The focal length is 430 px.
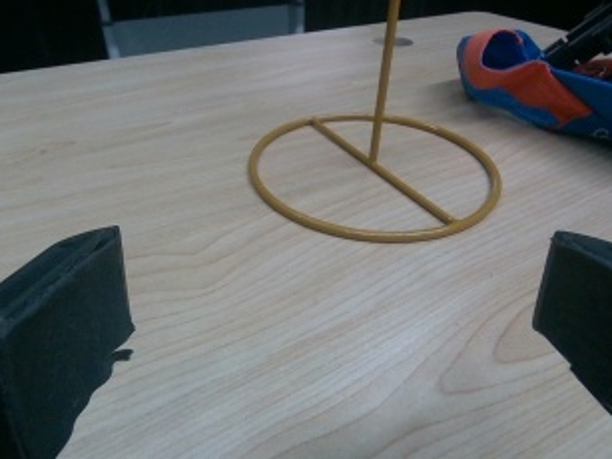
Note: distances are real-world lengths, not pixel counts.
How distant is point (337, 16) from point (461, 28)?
1.919m

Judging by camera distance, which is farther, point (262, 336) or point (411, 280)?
point (411, 280)

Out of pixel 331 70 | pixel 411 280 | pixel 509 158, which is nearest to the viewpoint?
pixel 411 280

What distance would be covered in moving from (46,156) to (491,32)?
352 mm

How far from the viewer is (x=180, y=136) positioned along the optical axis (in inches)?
12.63

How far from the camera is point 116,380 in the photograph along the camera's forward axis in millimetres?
158

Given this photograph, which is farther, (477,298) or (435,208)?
(435,208)

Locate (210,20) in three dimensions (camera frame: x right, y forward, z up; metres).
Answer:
(-0.379, 1.697, 0.823)

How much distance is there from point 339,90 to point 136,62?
8.93 inches

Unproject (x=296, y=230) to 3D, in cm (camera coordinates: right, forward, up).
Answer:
(-0.6, 23.5, -0.1)

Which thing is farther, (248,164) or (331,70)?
(331,70)

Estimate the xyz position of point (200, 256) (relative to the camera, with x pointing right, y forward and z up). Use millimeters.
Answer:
(-53, 215, -13)

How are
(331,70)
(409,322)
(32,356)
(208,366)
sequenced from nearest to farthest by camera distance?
(32,356)
(208,366)
(409,322)
(331,70)

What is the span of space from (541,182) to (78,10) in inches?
65.46

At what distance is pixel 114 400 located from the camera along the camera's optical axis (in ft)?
0.498

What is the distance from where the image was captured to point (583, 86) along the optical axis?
30.7 centimetres

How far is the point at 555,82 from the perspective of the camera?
31.6 cm

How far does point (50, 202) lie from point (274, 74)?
26.2 cm

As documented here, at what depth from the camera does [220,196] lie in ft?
0.849

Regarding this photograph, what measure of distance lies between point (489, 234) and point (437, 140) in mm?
113

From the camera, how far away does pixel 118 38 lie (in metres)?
1.554

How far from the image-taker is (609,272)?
0.253 feet

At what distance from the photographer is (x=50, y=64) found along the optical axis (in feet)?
4.610
